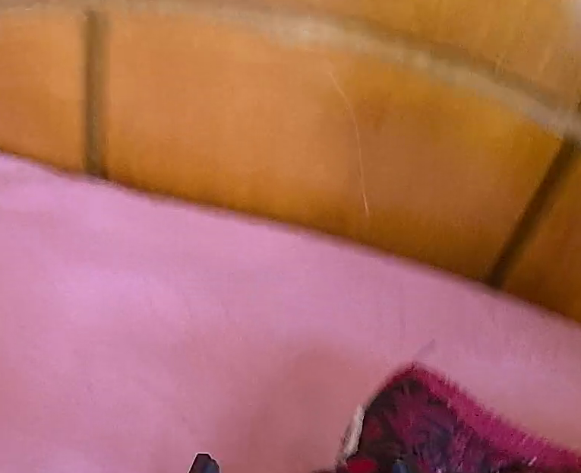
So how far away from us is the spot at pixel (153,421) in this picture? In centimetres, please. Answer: ~20.1 cm
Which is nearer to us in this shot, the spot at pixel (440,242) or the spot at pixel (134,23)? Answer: the spot at pixel (134,23)
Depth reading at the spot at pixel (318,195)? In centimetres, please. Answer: ~39.9 cm
